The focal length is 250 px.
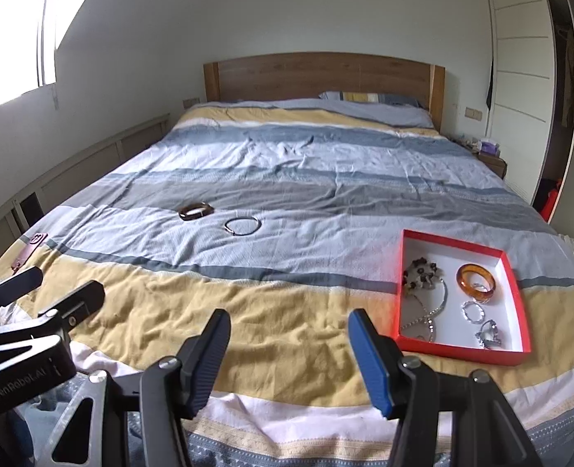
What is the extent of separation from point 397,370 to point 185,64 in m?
2.386

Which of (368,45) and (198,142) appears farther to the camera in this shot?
(368,45)

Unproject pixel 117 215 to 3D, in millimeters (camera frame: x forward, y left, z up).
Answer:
(547, 438, 51)

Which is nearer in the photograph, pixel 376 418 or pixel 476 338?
pixel 376 418

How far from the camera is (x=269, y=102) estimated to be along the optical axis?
1.519 metres

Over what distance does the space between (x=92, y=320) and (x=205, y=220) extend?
11.66 inches

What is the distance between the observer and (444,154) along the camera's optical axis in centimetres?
92.0

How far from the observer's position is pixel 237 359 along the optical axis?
24.8 cm

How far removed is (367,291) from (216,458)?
0.281m

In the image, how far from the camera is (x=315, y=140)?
101.8 centimetres

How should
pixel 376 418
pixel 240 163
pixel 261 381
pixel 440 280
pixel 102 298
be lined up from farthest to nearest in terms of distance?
pixel 240 163, pixel 440 280, pixel 261 381, pixel 376 418, pixel 102 298

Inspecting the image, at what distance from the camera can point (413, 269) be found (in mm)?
361

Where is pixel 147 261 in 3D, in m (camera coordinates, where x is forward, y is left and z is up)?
(0.401, 0.249, -0.048)

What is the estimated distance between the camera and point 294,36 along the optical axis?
1473 millimetres

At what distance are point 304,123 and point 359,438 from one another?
1.407 meters

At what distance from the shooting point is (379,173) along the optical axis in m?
0.699

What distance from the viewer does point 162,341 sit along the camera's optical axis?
0.872ft

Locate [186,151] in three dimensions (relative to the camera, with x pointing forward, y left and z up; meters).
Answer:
(0.981, 0.425, 0.352)

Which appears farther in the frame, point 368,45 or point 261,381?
point 368,45

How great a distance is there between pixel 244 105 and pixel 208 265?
1.443 metres

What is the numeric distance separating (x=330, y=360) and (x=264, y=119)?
1.410 metres

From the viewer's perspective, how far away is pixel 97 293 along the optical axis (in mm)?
123

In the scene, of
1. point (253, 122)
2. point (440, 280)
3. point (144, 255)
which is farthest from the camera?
point (253, 122)
